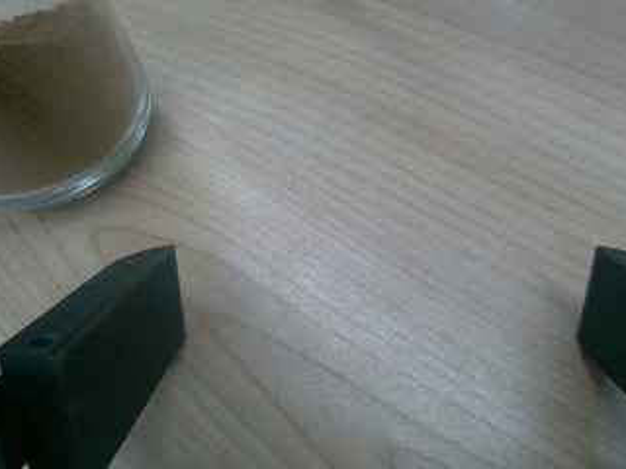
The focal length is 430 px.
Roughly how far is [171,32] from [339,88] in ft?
0.186

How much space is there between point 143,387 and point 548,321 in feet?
0.248

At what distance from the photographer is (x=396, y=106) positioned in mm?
112

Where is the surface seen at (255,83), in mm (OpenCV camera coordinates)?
(-16, -42, 119)

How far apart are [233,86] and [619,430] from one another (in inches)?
4.66

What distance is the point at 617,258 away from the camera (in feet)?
0.213

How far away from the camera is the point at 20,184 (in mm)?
94

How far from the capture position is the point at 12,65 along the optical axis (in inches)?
3.03

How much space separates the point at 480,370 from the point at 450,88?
7.5 centimetres

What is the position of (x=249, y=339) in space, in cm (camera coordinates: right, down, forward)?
(-1.3, 2.1, 8.6)

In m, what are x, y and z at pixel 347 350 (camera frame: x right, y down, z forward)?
(0.007, 0.023, 0.083)

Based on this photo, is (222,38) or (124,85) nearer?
(124,85)

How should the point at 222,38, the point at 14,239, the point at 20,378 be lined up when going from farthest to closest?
the point at 222,38, the point at 14,239, the point at 20,378

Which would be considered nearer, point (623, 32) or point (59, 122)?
point (59, 122)

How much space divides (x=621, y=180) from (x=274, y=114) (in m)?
0.088

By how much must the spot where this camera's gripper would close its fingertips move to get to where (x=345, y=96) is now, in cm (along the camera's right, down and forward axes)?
(-0.8, -4.4, 0.3)

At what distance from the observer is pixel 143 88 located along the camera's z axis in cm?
10.5

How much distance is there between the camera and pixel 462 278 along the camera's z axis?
0.088m

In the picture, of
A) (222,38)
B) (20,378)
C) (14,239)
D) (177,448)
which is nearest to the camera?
(20,378)

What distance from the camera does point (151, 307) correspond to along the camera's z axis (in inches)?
2.71

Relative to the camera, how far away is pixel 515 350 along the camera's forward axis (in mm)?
81

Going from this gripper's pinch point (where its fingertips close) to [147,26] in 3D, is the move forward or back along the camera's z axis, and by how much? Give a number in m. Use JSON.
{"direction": "forward", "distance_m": 0.022}

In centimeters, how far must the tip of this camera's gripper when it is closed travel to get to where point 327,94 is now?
4.6

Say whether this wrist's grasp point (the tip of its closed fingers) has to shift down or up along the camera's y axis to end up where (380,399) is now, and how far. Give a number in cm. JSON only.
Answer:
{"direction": "down", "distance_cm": 2.4}

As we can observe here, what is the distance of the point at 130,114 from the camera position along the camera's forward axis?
3.95 inches

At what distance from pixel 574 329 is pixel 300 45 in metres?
0.103
